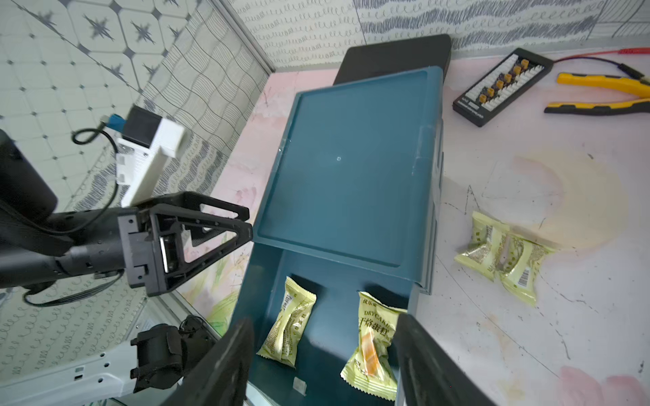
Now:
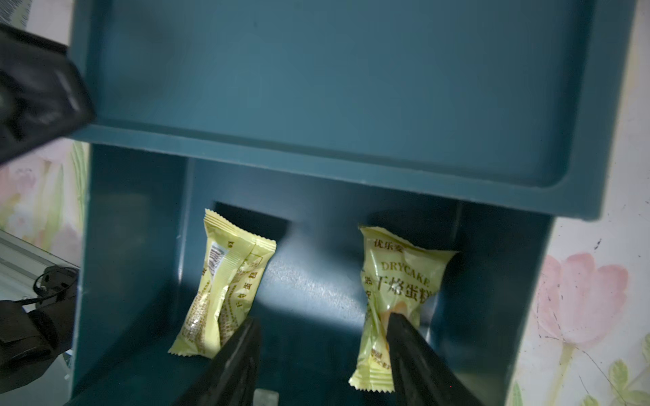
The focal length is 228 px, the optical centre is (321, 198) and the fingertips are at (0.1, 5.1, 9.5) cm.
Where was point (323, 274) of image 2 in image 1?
[339, 319]
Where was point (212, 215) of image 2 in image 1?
[289, 279]
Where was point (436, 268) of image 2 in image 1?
[392, 317]
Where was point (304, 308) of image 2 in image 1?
[326, 338]
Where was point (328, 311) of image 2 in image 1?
[338, 339]
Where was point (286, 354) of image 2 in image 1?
[314, 361]
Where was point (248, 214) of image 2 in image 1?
[305, 281]
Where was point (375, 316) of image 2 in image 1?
[359, 340]
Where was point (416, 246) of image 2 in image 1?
[383, 304]
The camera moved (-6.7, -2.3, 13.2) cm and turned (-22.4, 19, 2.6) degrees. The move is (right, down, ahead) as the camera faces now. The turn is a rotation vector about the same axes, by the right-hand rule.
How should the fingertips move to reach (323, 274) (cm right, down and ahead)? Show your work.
Match in image 1: (339, 319)
Lens distortion: small
Without the rotation = (339, 319) rotated by (22.4, -19, -2.6) degrees = (267, 222)
Parallax in x = 267 - 323 = -56 px
Pixels from centre = 267 - 321 = -54 px
Depth = (focal length * move right - pixels from centre * move ahead) / parallax = (228 * (-6.7) - (-54) * 13.2) / (-56) = (-1527.6 - (-712.8)) / (-56) = -814.8 / (-56) = 14.5 cm
Right of the camera ~ 0.1 cm
Down from the camera ~ 4.5 cm
Offset = (right, down, depth) - fingertips = (0.1, 4.5, 14.5) - (0.1, 5.1, 9.5) = (0.0, -0.6, 5.0) cm
Between the fingers? no
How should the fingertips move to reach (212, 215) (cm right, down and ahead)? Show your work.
Match in image 1: (289, 279)
Lens distortion: small, but non-square pixels can throw off triangulation
Estimated depth ~ 14.5 cm
Right of the camera = (x - centre x) * depth / focal length = (212 - 321) * 14.5 / 228 = -6.9 cm
Down from the camera = (y - centre y) * depth / focal length = (215 - 198) * 14.5 / 228 = 1.1 cm
Offset = (right, down, depth) - fingertips = (-6.9, 1.1, 14.5) - (0.1, 5.1, 9.5) = (-7.0, -4.0, 5.0) cm
Between the fingers? no
